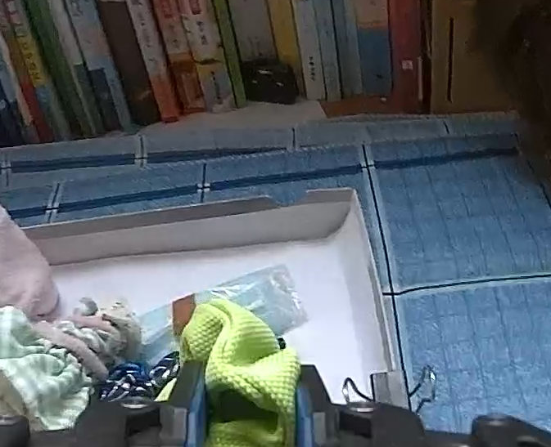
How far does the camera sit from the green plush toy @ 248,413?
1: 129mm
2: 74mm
1
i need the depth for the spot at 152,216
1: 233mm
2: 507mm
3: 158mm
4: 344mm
4
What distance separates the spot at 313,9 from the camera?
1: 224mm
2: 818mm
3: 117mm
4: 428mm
4
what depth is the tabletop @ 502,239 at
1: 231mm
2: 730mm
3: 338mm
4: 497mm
3
